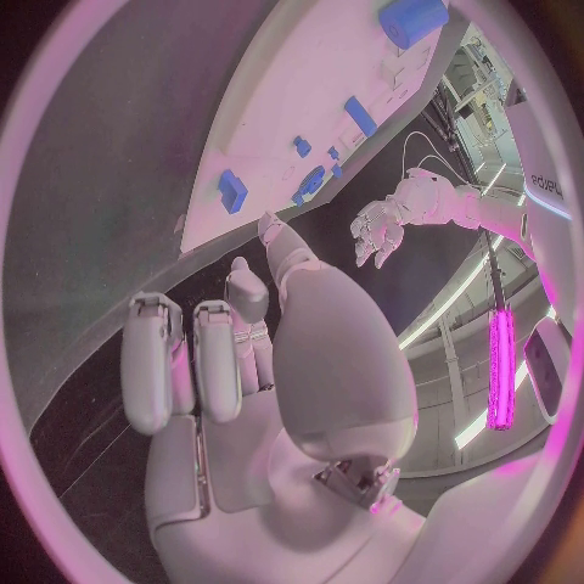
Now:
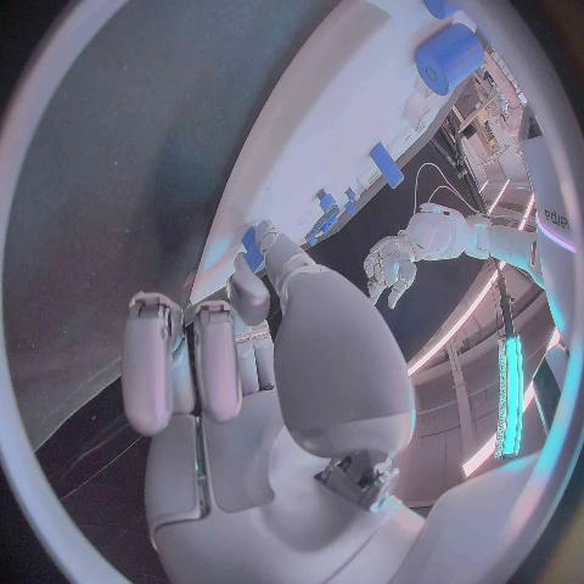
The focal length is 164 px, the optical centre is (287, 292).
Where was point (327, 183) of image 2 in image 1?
[304, 132]
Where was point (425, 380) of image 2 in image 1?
[417, 354]
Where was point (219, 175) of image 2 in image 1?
[206, 121]
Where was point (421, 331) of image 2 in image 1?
[412, 302]
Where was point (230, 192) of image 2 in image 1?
[215, 135]
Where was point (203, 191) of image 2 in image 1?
[192, 134]
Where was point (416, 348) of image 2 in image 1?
[408, 320]
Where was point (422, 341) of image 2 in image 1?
[413, 312]
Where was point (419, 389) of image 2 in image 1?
[412, 364]
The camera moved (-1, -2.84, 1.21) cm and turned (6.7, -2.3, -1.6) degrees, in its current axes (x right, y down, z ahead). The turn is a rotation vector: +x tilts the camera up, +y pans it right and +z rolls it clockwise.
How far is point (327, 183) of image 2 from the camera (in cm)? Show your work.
Same point in image 1: (304, 132)
Lens distortion: too large to triangulate
Depth by eye ≈ 12.3 cm
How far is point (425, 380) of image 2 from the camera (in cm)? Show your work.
Same point in image 1: (417, 354)
Lens distortion: too large to triangulate
Depth by eye ≈ 195.3 cm
